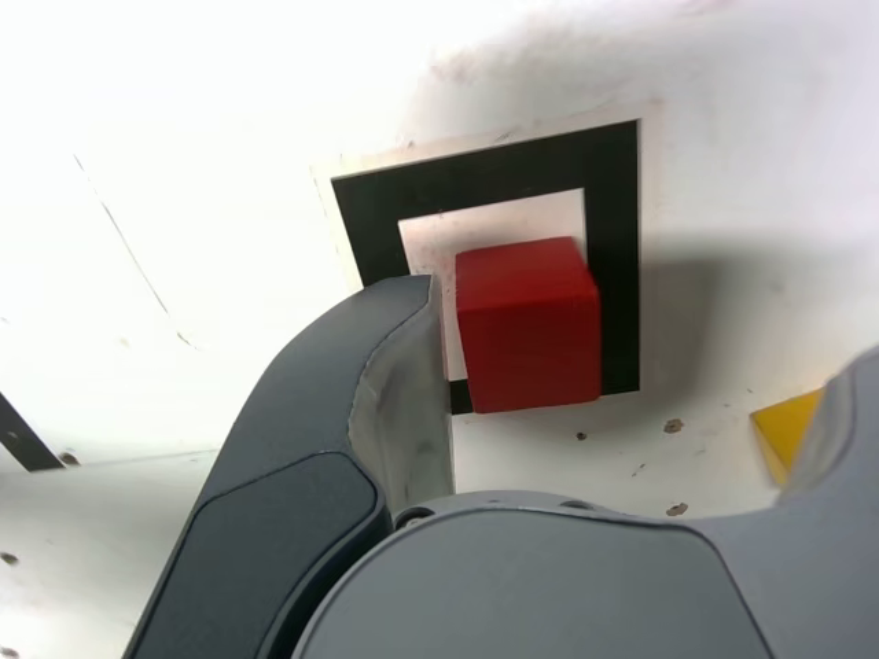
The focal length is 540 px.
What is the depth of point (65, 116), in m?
0.166
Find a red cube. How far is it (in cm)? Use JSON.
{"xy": [529, 315], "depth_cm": 15.3}
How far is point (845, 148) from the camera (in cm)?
16.3
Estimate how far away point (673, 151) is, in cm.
16.5
